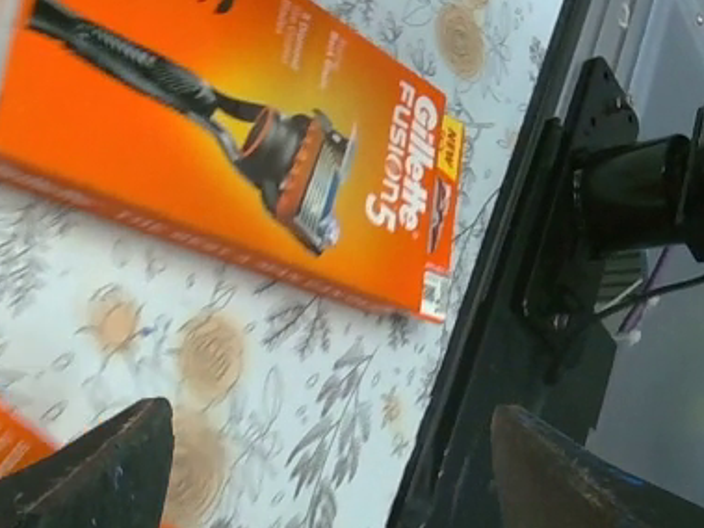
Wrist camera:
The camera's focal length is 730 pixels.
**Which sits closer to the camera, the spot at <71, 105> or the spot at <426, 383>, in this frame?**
The spot at <71, 105>.

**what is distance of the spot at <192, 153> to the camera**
About 23.2cm.

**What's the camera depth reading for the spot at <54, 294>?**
About 21.8cm.

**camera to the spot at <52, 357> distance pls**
About 21.5cm.

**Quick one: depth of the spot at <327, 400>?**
About 29.3cm.

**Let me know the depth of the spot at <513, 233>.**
About 40.1cm.

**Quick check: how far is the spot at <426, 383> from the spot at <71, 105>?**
About 20.1cm.

